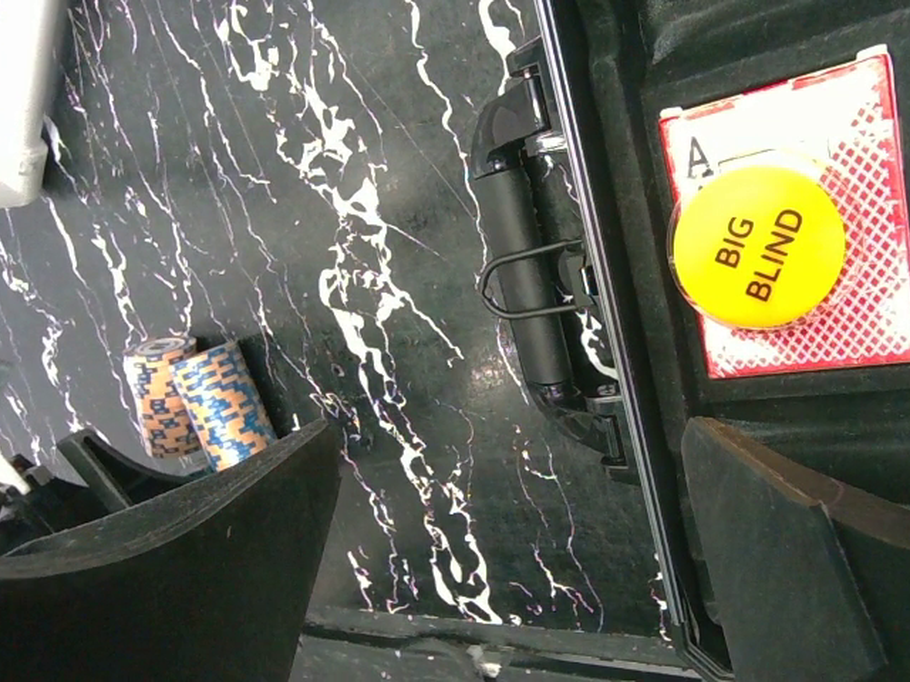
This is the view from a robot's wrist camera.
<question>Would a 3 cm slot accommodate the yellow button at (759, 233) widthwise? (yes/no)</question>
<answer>No</answer>
